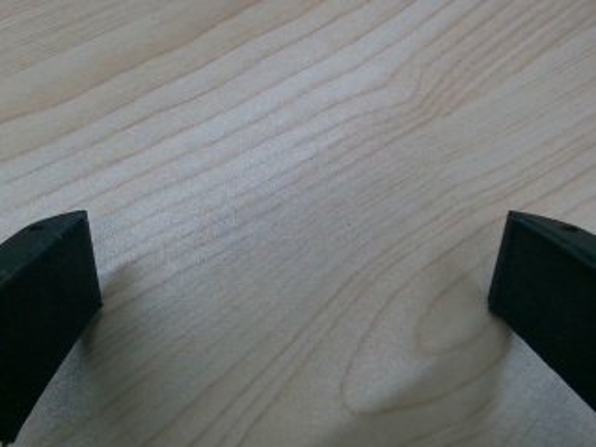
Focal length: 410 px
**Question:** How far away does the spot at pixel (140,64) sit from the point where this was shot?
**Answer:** Estimated at 12.3cm.

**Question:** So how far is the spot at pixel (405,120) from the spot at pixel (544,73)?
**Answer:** Best guess: 5.0cm.

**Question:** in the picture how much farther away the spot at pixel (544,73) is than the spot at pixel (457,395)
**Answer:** Looks like 4.2cm.

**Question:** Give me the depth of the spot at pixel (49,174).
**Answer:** It's 10.4cm away.

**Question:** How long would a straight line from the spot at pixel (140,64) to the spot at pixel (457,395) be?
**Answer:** Just about 12.5cm.

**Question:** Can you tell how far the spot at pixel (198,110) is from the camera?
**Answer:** Somewhere near 11.7cm.

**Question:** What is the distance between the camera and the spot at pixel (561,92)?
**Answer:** 13.1cm or so.

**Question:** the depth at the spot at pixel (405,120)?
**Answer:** About 12.2cm.

